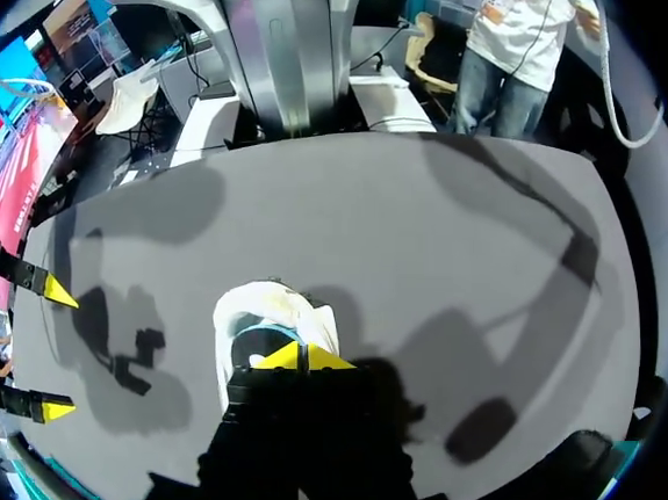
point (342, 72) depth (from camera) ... 549mm
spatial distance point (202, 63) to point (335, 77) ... 570mm
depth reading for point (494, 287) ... 240mm
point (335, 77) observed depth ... 544mm
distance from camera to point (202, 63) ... 638mm
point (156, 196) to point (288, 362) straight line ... 346mm
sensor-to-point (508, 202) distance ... 284mm
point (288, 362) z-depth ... 96mm
